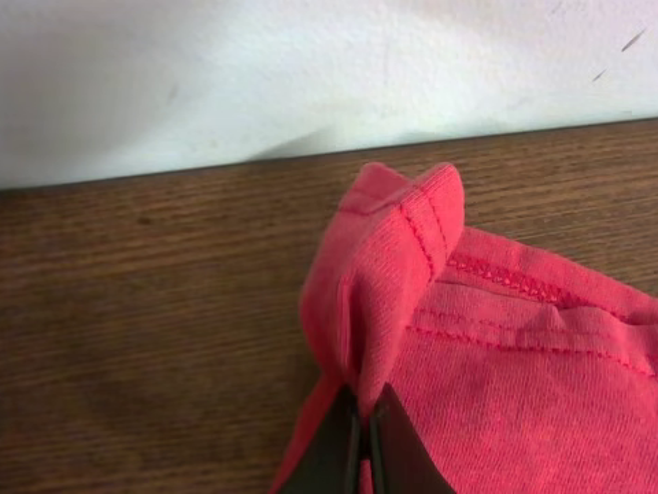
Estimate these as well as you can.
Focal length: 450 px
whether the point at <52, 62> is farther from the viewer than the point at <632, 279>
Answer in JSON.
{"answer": false}
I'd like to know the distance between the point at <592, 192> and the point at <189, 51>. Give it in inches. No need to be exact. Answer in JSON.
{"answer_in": 5}
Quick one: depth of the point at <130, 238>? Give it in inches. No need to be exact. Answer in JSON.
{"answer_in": 5}
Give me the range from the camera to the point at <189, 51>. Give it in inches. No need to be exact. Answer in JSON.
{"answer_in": 4}
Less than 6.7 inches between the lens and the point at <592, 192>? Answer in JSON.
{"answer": true}
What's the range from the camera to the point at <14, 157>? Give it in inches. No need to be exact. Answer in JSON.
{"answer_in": 5}
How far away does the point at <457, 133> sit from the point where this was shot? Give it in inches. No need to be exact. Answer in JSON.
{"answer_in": 5}
